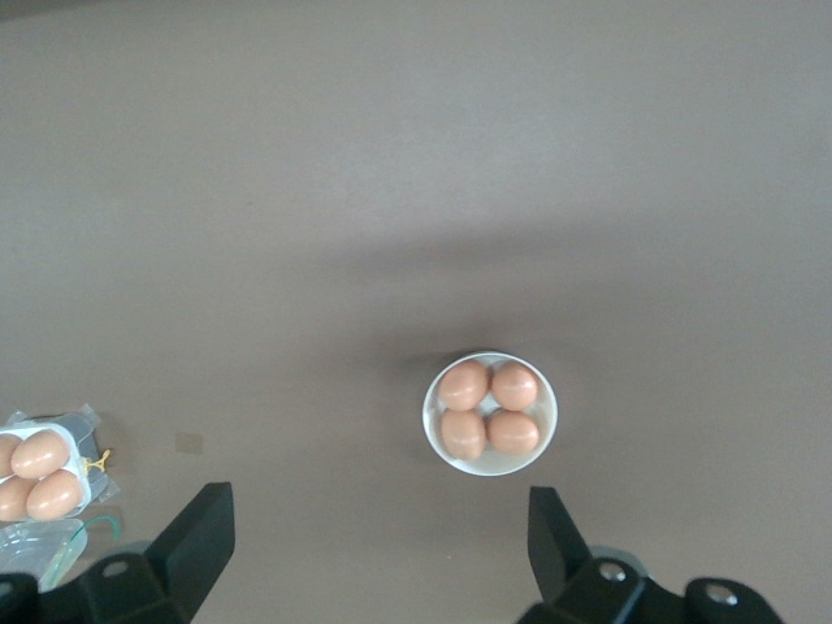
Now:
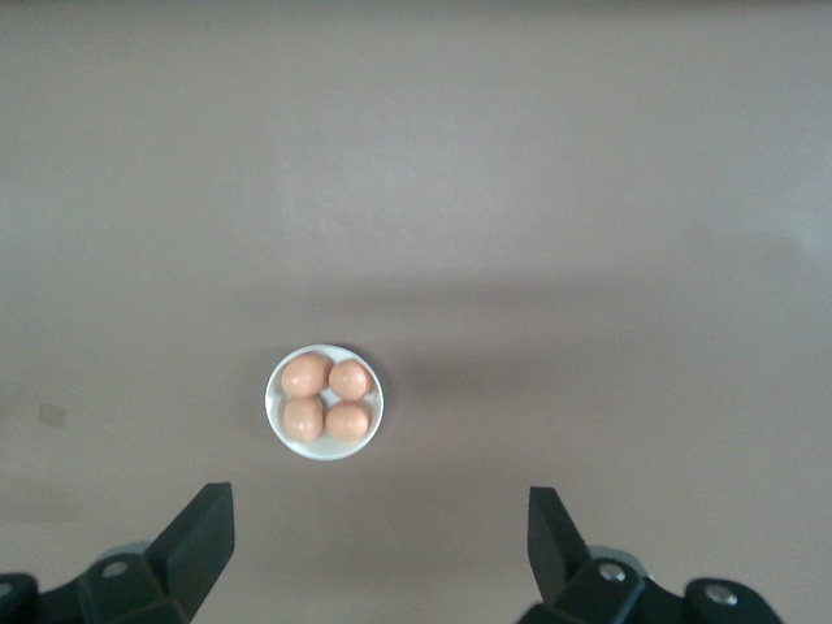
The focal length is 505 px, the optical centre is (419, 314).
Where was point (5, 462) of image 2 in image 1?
[148, 491]
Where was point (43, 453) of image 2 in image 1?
[183, 480]
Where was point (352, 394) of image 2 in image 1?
[521, 403]
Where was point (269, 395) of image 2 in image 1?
[426, 410]
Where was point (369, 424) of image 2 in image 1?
[541, 434]
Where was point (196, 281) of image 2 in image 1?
[329, 288]
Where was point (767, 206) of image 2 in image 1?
out of view
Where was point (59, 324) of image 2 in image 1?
[186, 347]
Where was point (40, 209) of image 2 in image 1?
[157, 225]
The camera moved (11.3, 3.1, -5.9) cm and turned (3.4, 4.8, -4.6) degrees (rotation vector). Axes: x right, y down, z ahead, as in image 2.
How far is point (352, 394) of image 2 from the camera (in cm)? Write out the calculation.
In image 1: (521, 403)
Lens distortion: small
Without the rotation = (521, 403) rotated by (-3.4, -4.8, 4.6) degrees = (470, 439)
Shift in x = 470 - 352 = 118 px
Pixels from centre = 470 - 419 = 51 px
Depth = (focal length * move right - pixels from centre * move ahead) / shift = (505 * 11.3 - 51 * (-5.9)) / 118 = (5706.5 - (-300.9)) / 118 = 6007.4 / 118 = 50.9 cm
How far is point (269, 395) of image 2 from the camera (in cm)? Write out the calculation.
In image 1: (426, 410)
Lens distortion: small
Without the rotation = (426, 410) rotated by (-3.4, -4.8, 4.6) degrees = (374, 440)
Shift in x = 374 - 269 = 105 px
Pixels from centre = 374 - 419 = -45 px
Depth = (focal length * move right - pixels from centre * move ahead) / shift = (505 * 11.3 - (-45) * (-5.9)) / 105 = (5706.5 - 265.5) / 105 = 5441 / 105 = 51.8 cm
